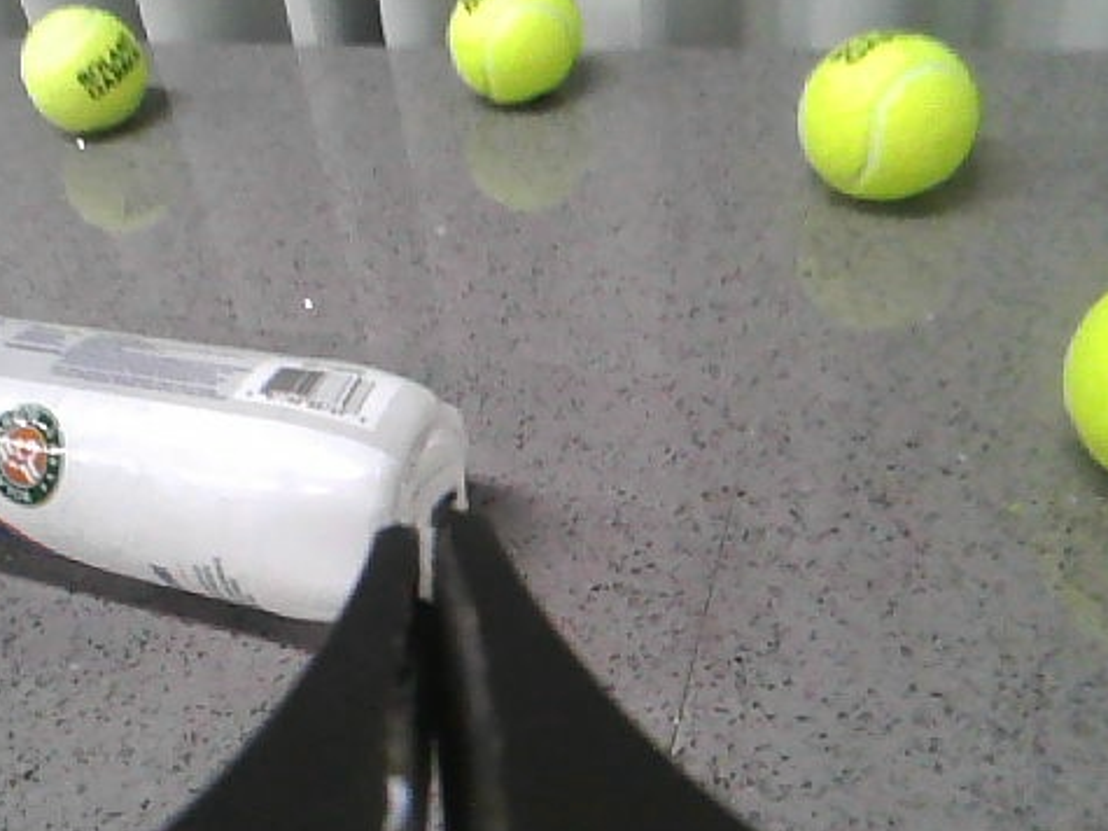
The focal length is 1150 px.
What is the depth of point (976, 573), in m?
0.32
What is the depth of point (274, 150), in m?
0.62
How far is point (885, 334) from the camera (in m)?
0.41
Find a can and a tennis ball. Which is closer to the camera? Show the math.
Can: pixel (236, 475), depth: about 30.9 cm
Tennis ball: pixel (889, 108), depth: about 44.3 cm
Compare the depths: 30.9 < 44.3
Answer: can
